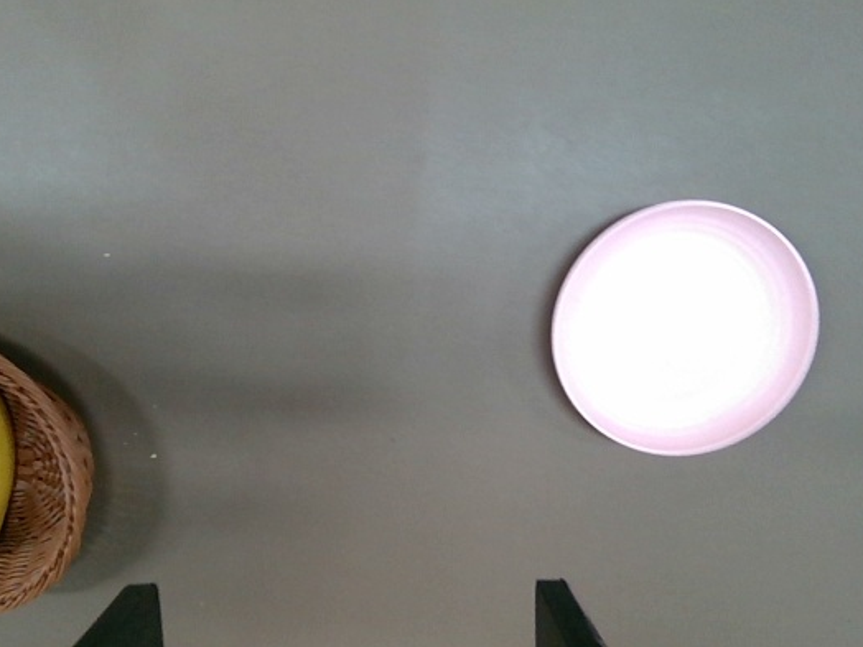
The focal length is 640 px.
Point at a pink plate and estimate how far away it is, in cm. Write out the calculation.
Location: (685, 321)
Edge pixels: (552, 328), (817, 328)
Span in pixels = 817 - 552 = 265 px
Actual span ≈ 20.0 cm
Depth = focal length · actual span / span in pixels = 640 · 20.0 / 265 = 48.3 cm
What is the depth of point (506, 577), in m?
0.566
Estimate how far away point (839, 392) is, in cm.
51.1
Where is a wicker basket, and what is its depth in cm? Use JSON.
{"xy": [37, 544], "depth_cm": 57.2}
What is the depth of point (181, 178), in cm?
51.9
